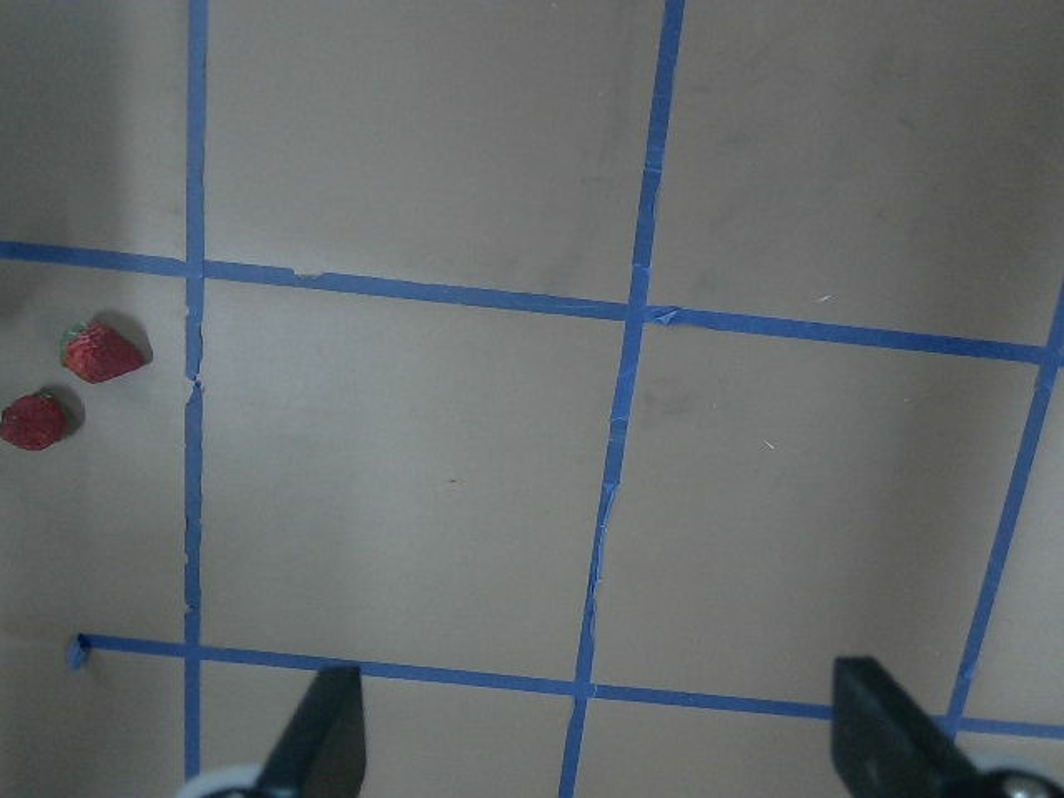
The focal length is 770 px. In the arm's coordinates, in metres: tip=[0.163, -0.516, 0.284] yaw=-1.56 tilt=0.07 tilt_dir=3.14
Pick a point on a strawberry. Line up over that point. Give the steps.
Strawberry: at (97, 353)
Spot straight below the gripper: (560, 417)
Offset right in the picture ≈ -0.244 m
Offset up in the picture ≈ 0.047 m
Picture right, in the arm's axes = (cos(yaw), sin(yaw)) = (cos(-1.56), sin(-1.56)) = (0.011, -1.000)
Picture up, in the arm's axes = (-sin(yaw), cos(yaw)) = (1.000, 0.011)
Move = offset right × picture right + offset up × picture up = -0.244 × (0.011, -1.000) + 0.047 × (1.000, 0.011) = (0.044, 0.245) m
Goal = tip + move = (0.163, -0.516) + (0.044, 0.245) = (0.207, -0.271) m
Distance to move = √(0.044² + 0.245²) = 0.249 m
Lined up before moving (within 0.02 m)? 0.249 ≥ 0.02, so no
